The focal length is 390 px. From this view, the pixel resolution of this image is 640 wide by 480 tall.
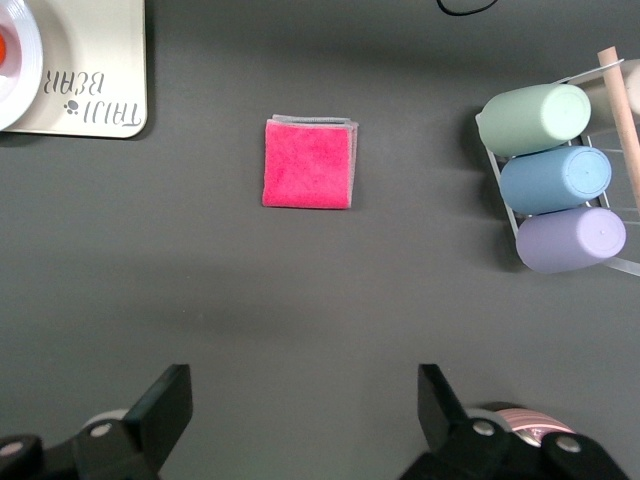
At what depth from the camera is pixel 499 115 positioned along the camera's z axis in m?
0.42

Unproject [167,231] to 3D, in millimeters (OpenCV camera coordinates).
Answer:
(-224, -15, 555)

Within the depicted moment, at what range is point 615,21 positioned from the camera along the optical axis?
49.6 cm

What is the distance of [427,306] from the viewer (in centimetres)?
56.7

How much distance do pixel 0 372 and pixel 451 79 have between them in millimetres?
793

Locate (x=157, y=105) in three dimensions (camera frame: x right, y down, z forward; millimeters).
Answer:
(-226, -186, 525)

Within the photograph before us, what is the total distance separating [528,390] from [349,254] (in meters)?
0.35

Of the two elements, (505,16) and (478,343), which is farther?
(478,343)

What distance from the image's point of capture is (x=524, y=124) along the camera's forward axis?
0.39 m

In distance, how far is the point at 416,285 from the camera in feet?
1.84

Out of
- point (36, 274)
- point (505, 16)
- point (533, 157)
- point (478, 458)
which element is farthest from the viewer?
point (36, 274)

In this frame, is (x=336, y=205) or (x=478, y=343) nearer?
(x=336, y=205)

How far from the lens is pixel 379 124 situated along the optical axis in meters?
0.52

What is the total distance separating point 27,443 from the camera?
99mm

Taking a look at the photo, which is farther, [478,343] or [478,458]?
[478,343]

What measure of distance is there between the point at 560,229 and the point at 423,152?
0.656 feet

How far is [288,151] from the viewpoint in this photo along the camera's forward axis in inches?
20.14

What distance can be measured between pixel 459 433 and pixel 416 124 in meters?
0.48

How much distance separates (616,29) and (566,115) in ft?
0.83

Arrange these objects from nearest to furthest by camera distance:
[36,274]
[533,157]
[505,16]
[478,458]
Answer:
[478,458] → [533,157] → [505,16] → [36,274]

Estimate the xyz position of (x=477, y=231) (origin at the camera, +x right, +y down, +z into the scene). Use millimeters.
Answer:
(219, -14, 547)

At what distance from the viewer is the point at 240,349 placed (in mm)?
584

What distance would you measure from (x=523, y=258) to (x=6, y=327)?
743 mm
